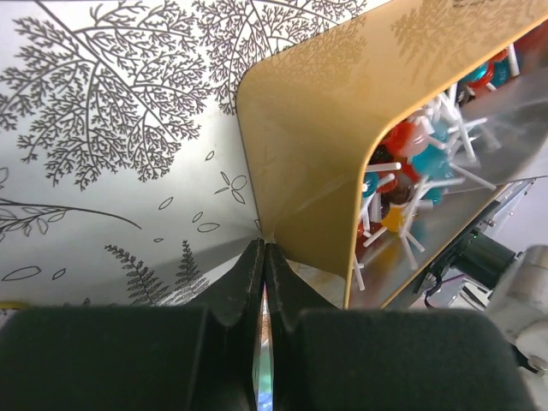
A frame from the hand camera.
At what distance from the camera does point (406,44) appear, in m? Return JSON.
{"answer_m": 0.098}

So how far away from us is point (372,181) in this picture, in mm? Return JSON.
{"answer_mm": 135}

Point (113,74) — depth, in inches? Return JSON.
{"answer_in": 3.1}

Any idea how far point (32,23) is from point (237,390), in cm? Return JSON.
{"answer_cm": 8.1}

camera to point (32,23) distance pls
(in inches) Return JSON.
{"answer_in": 2.6}

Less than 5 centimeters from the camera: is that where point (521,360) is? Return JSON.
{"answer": false}

